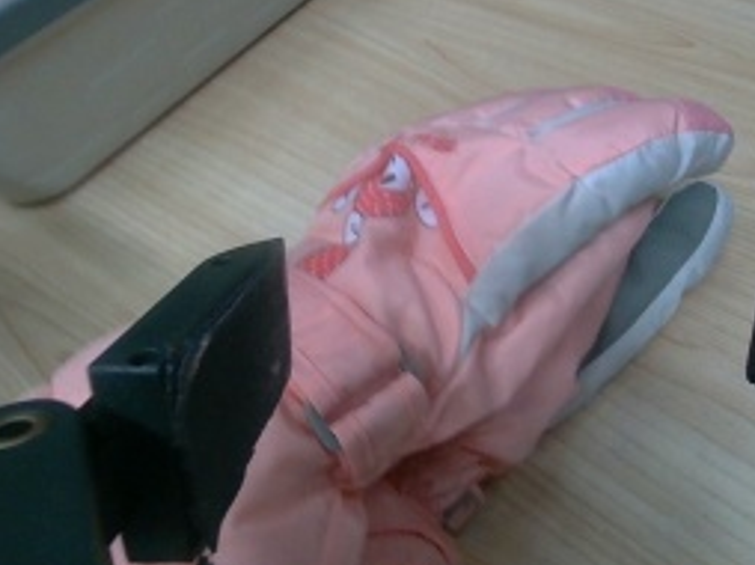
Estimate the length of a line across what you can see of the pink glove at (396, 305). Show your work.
Real size ~ 8.8 cm
Endpoints: (308, 236), (548, 425)
Apparent size = sqrt((548 - 308)**2 + (425 - 236)**2) = 305 px
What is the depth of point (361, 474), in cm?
14.5
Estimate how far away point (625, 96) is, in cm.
19.7
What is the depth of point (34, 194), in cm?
29.3
